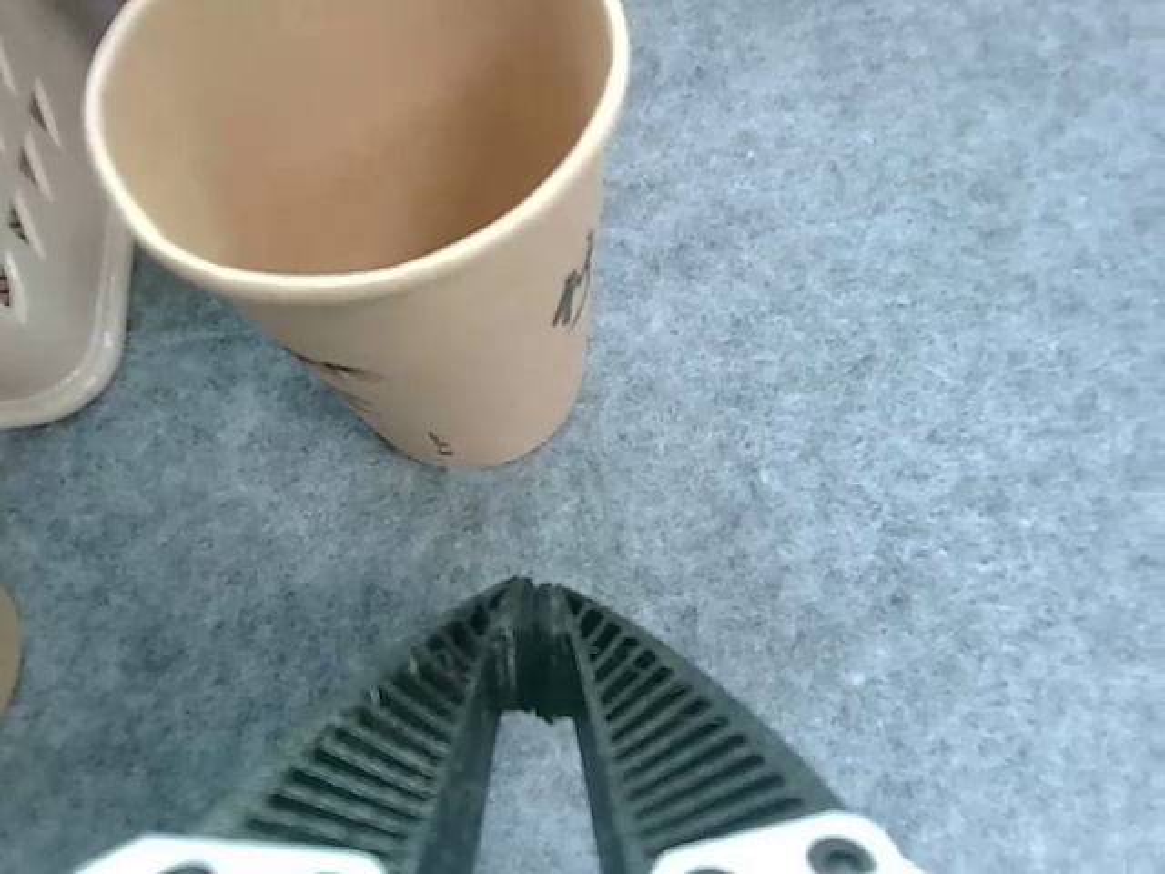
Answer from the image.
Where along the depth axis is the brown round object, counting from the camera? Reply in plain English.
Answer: Measured from the camera, the brown round object is 0.171 meters away.
